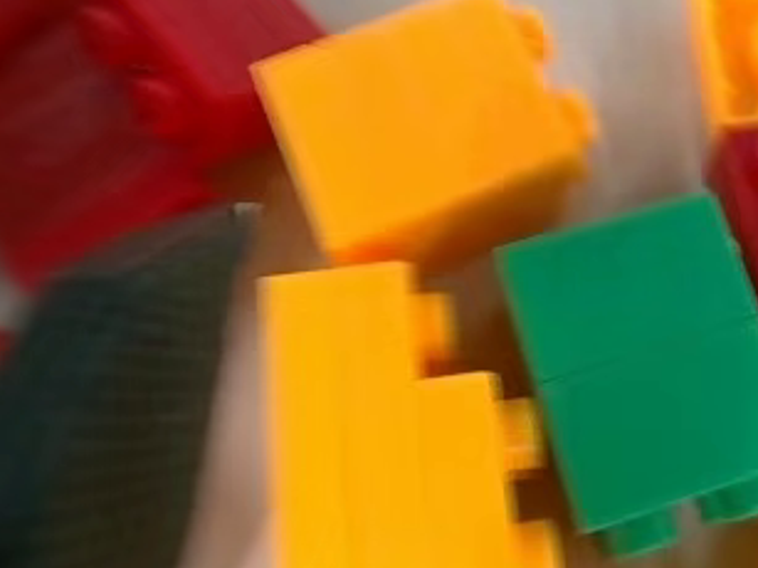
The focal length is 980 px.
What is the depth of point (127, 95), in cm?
14.8
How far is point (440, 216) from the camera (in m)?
0.133
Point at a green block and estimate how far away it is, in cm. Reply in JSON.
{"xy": [648, 351], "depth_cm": 12.3}
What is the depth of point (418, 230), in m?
0.134
